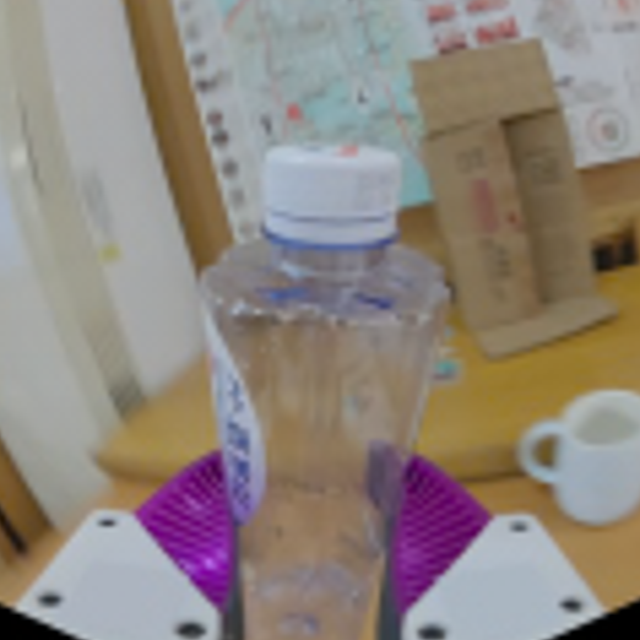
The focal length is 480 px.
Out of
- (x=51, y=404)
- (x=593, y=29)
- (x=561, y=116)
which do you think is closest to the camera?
(x=561, y=116)

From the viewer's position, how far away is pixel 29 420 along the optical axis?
860 mm

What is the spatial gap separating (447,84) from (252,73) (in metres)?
0.453

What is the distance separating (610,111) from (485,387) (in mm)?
567

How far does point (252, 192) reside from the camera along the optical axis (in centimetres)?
94.7

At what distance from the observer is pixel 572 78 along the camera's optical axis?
0.675 metres

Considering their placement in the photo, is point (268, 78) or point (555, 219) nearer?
point (555, 219)

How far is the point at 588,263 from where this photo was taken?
0.647m

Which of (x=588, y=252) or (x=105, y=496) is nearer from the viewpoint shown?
(x=105, y=496)

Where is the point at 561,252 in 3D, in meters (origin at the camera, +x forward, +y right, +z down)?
(0.658, 0.372, -0.096)

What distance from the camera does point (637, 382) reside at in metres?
0.430

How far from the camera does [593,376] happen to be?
47.4cm

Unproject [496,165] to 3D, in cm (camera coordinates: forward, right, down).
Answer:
(59.5, 24.4, -20.7)

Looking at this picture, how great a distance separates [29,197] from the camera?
2.065 feet

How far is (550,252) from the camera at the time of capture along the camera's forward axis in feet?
2.180

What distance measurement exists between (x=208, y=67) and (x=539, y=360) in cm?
83.5

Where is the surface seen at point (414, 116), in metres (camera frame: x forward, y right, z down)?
(0.797, 0.175, -0.367)

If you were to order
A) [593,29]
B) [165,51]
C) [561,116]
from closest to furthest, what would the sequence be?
[561,116] < [593,29] < [165,51]

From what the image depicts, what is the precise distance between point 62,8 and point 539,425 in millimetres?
991

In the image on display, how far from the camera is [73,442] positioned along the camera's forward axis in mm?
824

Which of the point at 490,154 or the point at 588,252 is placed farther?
the point at 588,252

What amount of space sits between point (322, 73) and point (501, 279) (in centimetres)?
51.4

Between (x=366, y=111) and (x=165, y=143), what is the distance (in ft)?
1.496
